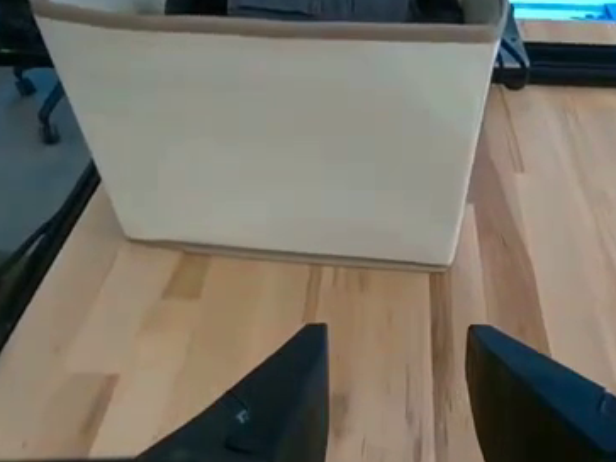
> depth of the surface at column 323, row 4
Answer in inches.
16.4 in
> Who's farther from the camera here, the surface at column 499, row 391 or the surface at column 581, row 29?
The surface at column 581, row 29
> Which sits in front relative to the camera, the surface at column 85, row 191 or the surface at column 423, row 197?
The surface at column 423, row 197
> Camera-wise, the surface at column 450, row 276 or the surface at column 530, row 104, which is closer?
The surface at column 450, row 276
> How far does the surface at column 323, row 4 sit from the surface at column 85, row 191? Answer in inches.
11.6 in
